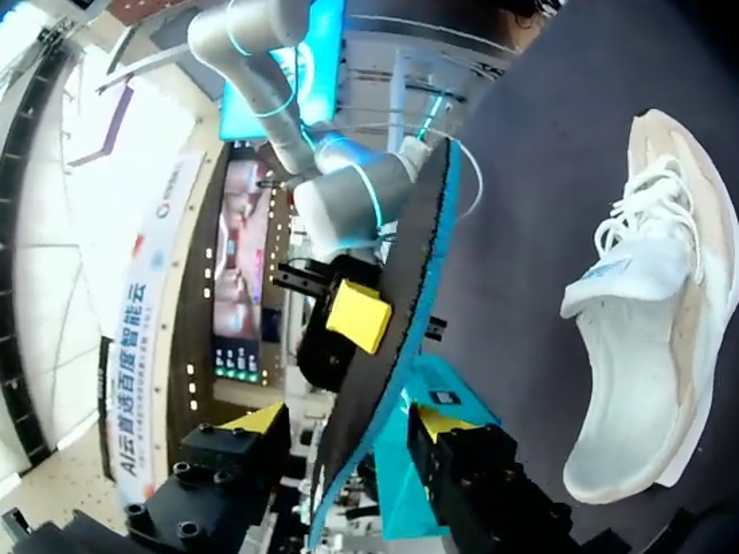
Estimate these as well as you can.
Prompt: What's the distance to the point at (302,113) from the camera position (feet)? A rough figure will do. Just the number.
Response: 4

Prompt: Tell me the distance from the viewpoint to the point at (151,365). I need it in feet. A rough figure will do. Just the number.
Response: 16

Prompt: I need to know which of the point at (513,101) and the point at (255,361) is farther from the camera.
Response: point at (255,361)

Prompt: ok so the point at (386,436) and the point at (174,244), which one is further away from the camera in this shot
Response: point at (174,244)

